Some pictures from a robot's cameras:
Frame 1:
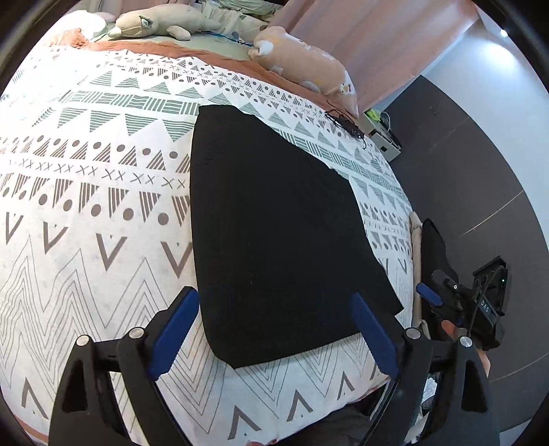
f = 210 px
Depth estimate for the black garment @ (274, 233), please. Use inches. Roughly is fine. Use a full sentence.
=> The distance between the lens and the black garment @ (274, 233) is 11 inches.
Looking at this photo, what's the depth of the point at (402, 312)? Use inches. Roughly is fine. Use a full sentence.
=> The point at (402, 312) lies at roughly 14 inches from the camera.
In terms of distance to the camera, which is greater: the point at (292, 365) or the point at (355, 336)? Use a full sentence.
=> Depth comparison of the point at (292, 365) and the point at (355, 336): the farther is the point at (355, 336).
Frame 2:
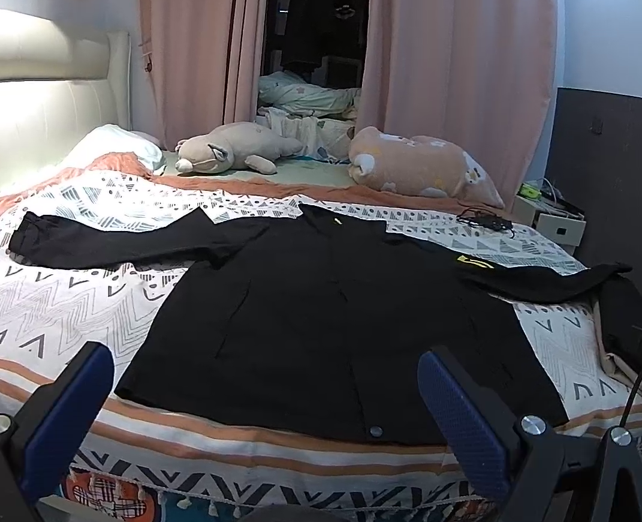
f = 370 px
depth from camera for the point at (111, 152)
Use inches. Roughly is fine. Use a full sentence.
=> From the viewpoint of this photo, the point at (111, 152) is 47 inches away.
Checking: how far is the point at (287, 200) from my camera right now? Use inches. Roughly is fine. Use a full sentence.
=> Relative to the camera, the point at (287, 200) sits at a depth of 42 inches.
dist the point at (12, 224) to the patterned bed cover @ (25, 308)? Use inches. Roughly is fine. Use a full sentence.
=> The 3D distance between the point at (12, 224) and the patterned bed cover @ (25, 308) comes to 11 inches.
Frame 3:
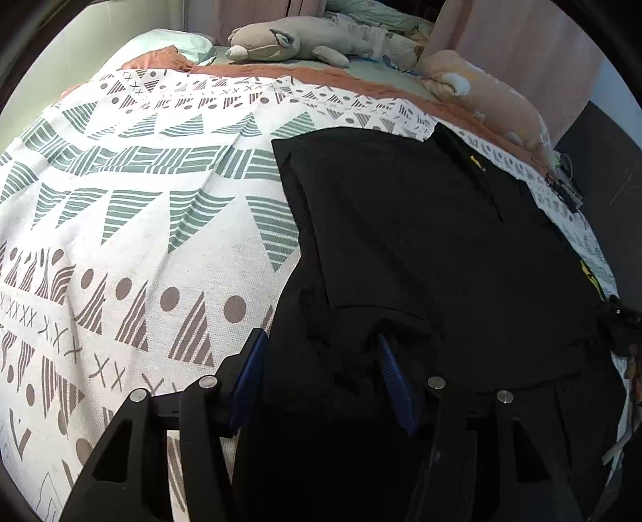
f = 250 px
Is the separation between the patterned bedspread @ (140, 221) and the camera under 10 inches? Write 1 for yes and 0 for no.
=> 1
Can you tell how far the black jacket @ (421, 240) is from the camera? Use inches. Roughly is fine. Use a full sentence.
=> In camera coordinates, the black jacket @ (421, 240) has a depth of 7 inches.
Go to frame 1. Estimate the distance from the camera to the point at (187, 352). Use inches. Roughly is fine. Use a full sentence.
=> The camera sees the point at (187, 352) at a depth of 6 inches.
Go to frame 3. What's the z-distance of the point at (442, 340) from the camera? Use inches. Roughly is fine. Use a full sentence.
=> The camera is separated from the point at (442, 340) by 5 inches.
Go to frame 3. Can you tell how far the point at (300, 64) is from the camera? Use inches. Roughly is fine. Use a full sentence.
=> In camera coordinates, the point at (300, 64) has a depth of 22 inches.
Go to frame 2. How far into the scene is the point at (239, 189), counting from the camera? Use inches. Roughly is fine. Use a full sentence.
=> The camera is separated from the point at (239, 189) by 47 inches.
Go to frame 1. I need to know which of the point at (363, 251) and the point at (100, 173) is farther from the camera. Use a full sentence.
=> Between the point at (363, 251) and the point at (100, 173), the more distant from the lens is the point at (363, 251).
